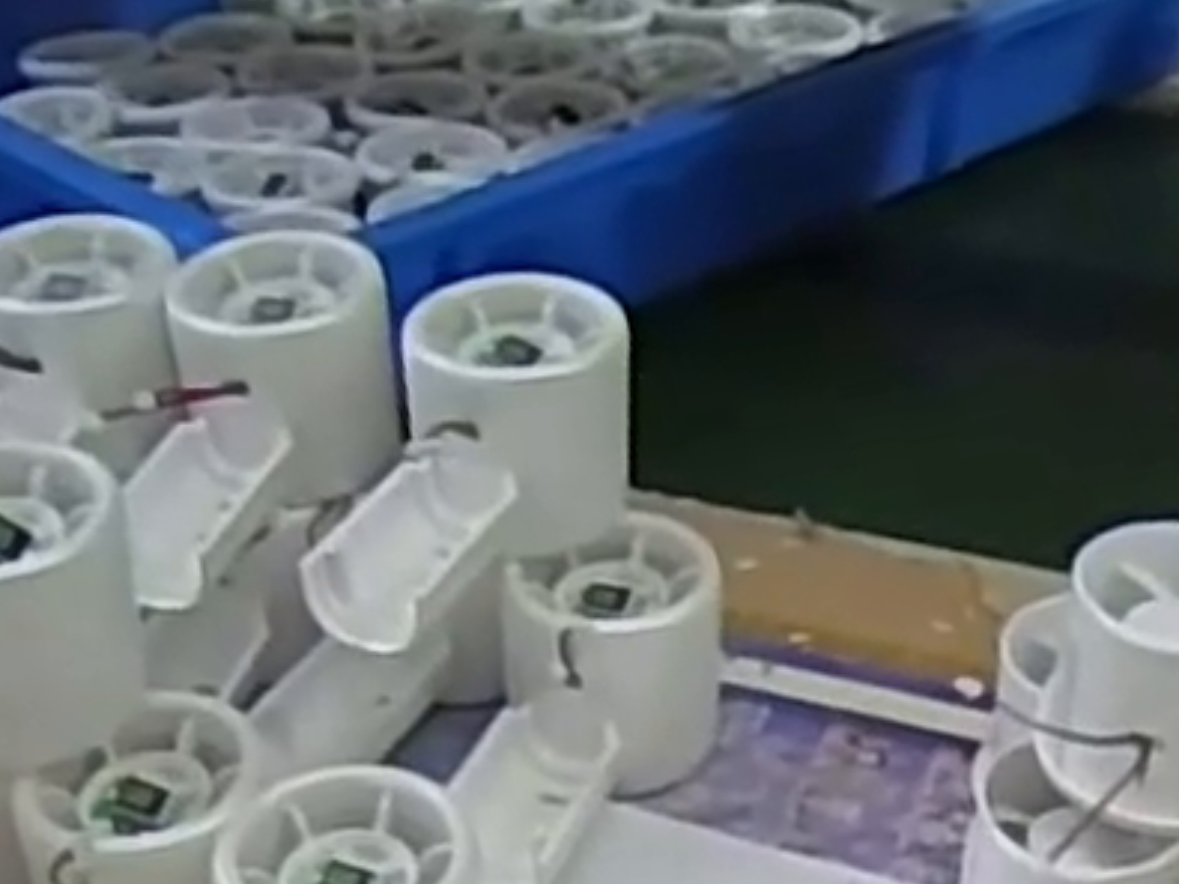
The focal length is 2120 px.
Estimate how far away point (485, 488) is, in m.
0.520
